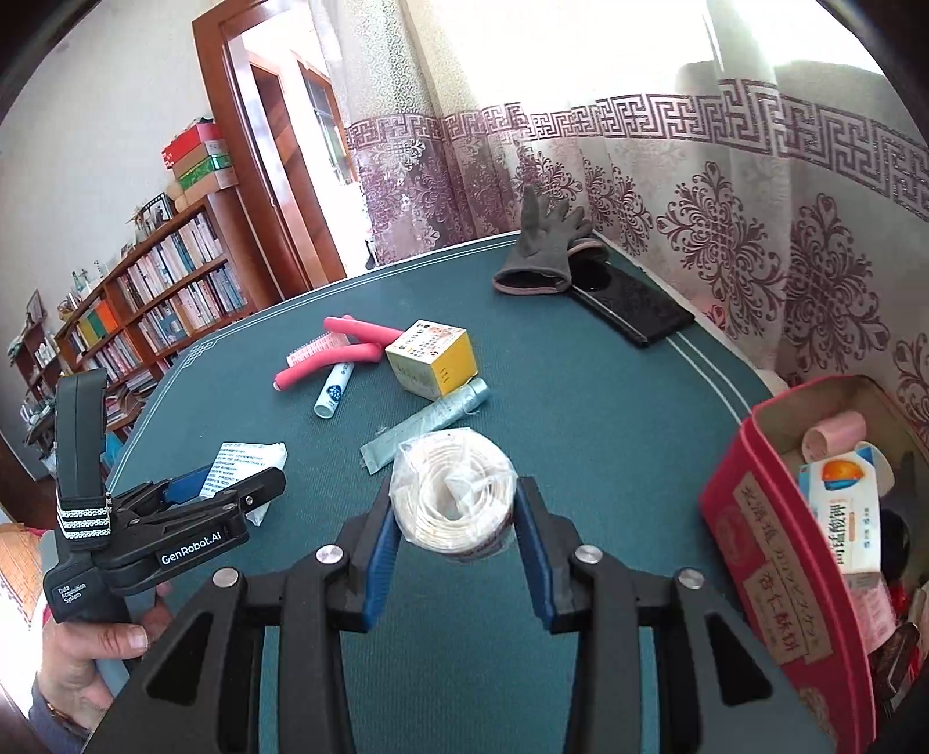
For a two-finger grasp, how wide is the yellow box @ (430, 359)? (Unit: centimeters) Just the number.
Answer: 6.7
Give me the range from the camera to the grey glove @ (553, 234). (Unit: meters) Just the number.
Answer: 0.388
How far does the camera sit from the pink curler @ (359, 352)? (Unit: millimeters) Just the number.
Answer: 328
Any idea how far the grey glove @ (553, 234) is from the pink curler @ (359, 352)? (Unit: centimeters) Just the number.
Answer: 26.6
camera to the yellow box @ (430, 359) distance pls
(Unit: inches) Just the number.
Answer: 10.0
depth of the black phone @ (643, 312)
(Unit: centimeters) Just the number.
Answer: 29.2
